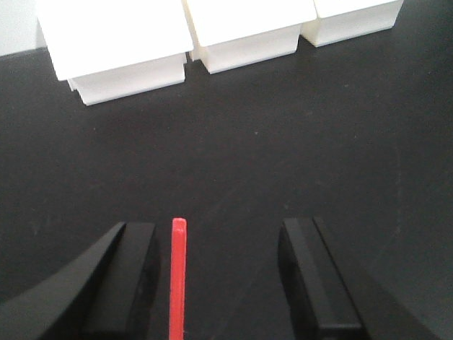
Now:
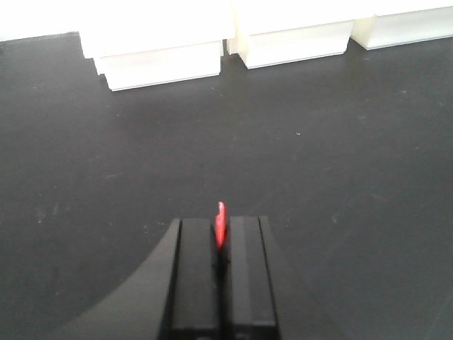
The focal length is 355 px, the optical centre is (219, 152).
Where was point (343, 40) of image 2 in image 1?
[293, 41]
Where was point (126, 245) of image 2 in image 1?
hidden
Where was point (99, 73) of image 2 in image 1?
[72, 89]
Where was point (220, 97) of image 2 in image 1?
[186, 103]
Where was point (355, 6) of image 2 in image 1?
[300, 12]
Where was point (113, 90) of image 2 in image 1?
[87, 105]
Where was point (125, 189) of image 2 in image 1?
[107, 197]
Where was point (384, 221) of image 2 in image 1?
[325, 204]
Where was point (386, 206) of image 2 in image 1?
[328, 190]
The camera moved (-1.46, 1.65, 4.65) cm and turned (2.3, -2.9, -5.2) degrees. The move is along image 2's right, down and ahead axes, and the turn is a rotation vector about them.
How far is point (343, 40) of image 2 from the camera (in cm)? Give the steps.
In image 1: (293, 41)
Lens distortion: small
With the camera's turn undone = (293, 41) rotated by (-2.3, 2.9, 5.2) degrees = (320, 63)
Shift in x = 320 - 343 = -23 px
Pixels from centre = 320 - 219 = 101 px
Depth = (focal length * move right - pixels from centre * move ahead) / shift = (355 * (-1.46) - 101 * 4.65) / (-23) = (-518.3 - 469.65) / (-23) = -987.95 / (-23) = 43.0 cm
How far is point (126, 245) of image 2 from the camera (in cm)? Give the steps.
In image 1: hidden, so can't triangulate
Estimated depth ~ 24.7 cm
